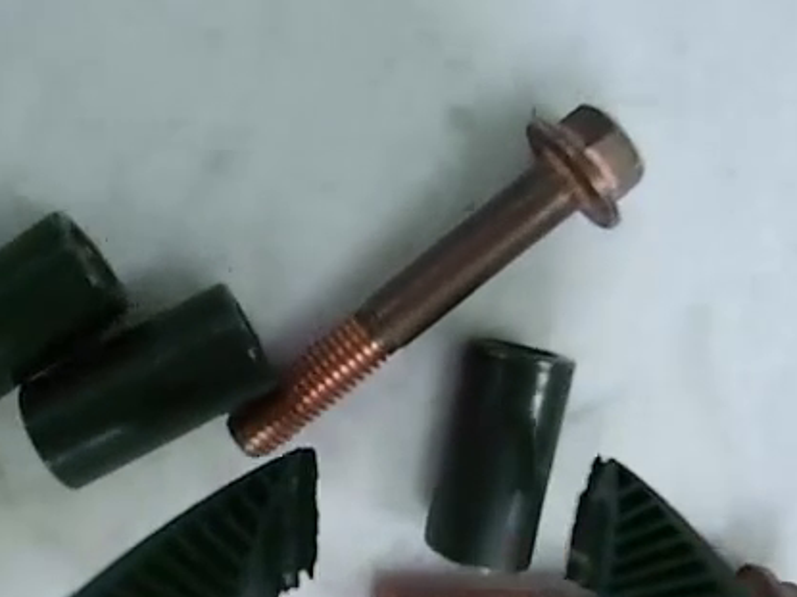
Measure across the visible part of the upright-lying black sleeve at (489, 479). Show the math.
True size ≈ 3.4 cm
Opposite edges: (470, 564), (520, 343)
Size in pixels = √((520 - 470)² + (564 - 343)²) = 227 px
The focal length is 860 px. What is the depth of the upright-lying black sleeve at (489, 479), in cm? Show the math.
Distance = focal length × true size / size in pixels = 860 × 3.4 / 227 = 12.9 cm
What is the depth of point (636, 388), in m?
0.14
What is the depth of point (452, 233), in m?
0.13
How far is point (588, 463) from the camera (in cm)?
14.4
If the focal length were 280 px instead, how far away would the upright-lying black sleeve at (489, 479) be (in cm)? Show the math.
Distance = focal length × true size / size in pixels = 280 × 3.4 / 227 = 4.2 cm
